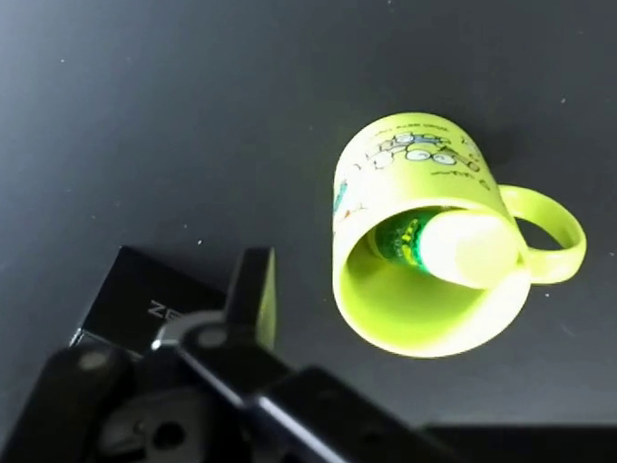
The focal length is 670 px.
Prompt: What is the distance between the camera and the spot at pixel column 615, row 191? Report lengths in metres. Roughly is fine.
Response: 0.37 metres

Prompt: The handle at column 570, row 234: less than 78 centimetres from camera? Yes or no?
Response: yes

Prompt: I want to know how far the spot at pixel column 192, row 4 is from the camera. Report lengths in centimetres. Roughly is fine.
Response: 32 centimetres

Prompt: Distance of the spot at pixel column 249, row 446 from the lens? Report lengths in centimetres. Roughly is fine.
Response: 10 centimetres

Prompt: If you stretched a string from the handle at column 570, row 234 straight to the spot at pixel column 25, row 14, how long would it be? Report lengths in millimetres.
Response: 287 millimetres

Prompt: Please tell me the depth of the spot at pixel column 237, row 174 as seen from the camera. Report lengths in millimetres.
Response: 371 millimetres

